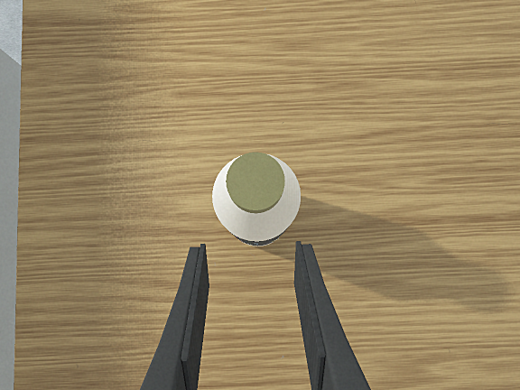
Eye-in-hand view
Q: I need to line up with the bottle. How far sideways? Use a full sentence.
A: For the fingers to line up with the bottle, the hand should shift 0.4 cm to the right.
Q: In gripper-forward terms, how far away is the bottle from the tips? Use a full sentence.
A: The forward distance from the fingertips along the approach axis to the bottle is 8.2 cm.
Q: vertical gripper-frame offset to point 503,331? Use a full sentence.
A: According to the wrist camera, point 503,331 sits relative to the claw's center line at 18.4 cm down.
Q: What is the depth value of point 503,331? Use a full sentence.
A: Point 503,331 has a depth from the camera of 33.4 cm.
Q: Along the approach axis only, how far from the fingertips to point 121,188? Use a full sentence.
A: Point 121,188 lies ahead of the gripper tips, along the gripper axis, by 22.8 cm.
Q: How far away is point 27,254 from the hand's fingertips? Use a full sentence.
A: Measured at the fingertips, my distance to point 27,254 is 30.9 cm.
